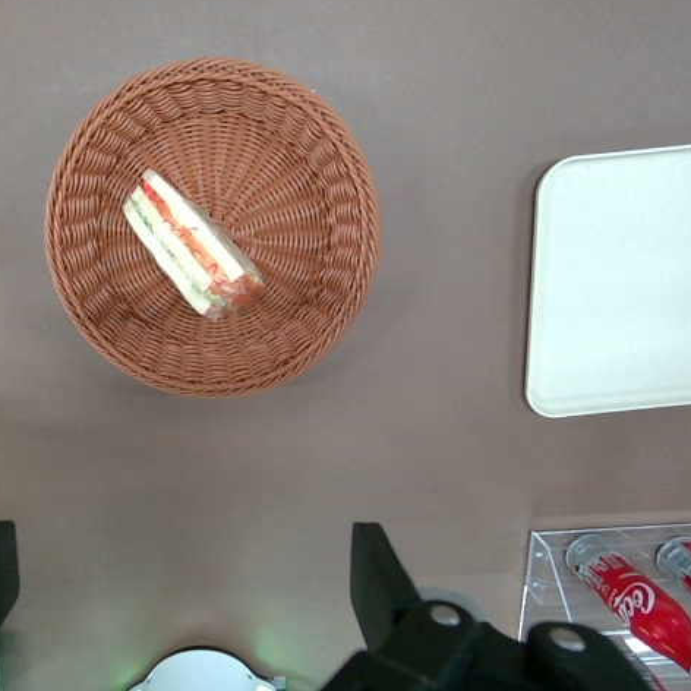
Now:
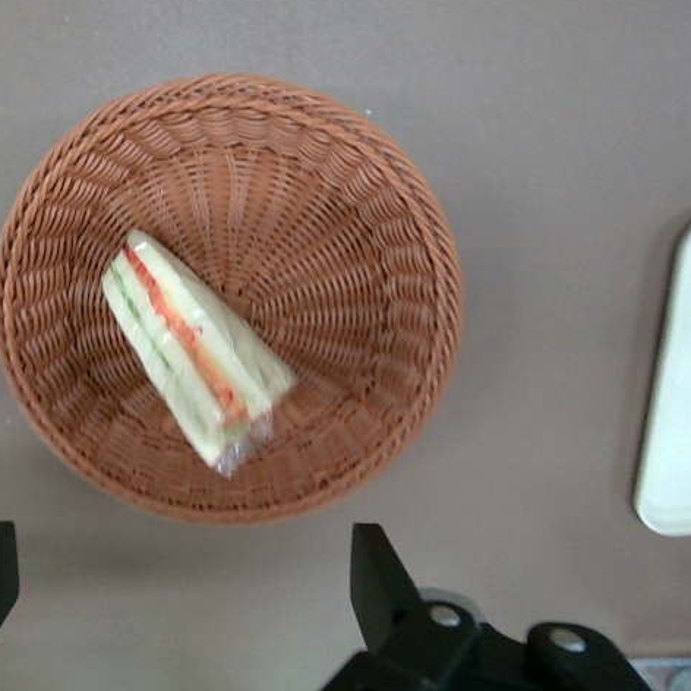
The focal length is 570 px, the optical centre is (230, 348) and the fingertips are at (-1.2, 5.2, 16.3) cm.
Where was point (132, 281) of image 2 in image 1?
[146, 204]
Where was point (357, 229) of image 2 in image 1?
[307, 173]
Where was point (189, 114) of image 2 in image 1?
[188, 86]
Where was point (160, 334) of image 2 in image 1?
[166, 235]
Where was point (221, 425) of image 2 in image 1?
[209, 286]
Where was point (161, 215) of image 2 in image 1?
[167, 161]
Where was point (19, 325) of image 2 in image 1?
[64, 238]
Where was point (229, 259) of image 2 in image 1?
[215, 193]
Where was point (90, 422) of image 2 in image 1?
[111, 318]
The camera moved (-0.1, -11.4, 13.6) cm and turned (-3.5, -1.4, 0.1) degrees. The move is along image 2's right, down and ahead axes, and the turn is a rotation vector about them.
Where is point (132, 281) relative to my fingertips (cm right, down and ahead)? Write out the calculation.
In image 1: (146, 204)
Lens distortion: small
Corrected for the turn = (146, 204) rotated by (3.5, 1.4, -0.1) degrees = (159, 167)
Disparity in y = 167 − 281 = -114 px
Pixels from centre = 167 − 348 = -181 px
Depth = (focal length × move down − pixels from centre × move ahead) ÷ disparity = (570 × (-11.4) − (-181) × 13.6) ÷ (-114) = (-6498 − (-2461.6)) ÷ (-114) = -4036.4 ÷ (-114) = 35.4 cm
Right of the camera = (x − centre x) × depth ÷ focal length = (132 − 230) × 35.4 ÷ 570 = -6.1 cm
Down from the camera = (y − centre y) × depth ÷ focal length = (281 − 348) × 35.4 ÷ 570 = -4.2 cm
Offset = (right, down, depth) − fingertips = (-6.1, -4.2, 35.4) − (-1.2, 5.2, 16.3) = (-4.9, -9.4, 19.1) cm
Would closing now pinch that exact spot? no
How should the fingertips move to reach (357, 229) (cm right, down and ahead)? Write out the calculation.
In image 1: (307, 173)
Lens distortion: small
Corrected for the turn = (307, 173) rotated by (3.5, 1.4, -0.1) degrees = (323, 133)
Disparity in y = 133 − 229 = -96 px
Pixels from centre = 133 − 348 = -215 px
Depth = (focal length × move down − pixels from centre × move ahead) ÷ disparity = (570 × (-11.4) − (-215) × 13.6) ÷ (-96) = (-6498 − (-2924)) ÷ (-96) = -3574 ÷ (-96) = 37.2 cm
Right of the camera = (x − centre x) × depth ÷ focal length = (357 − 230) × 37.2 ÷ 570 = 8.3 cm
Down from the camera = (y − centre y) × depth ÷ focal length = (229 − 348) × 37.2 ÷ 570 = -7.8 cm
Offset = (right, down, depth) − fingertips = (8.3, -7.8, 37.2) − (-1.2, 5.2, 16.3) = (9.5, -13.0, 20.9) cm
Would closing now pinch that exact spot? no
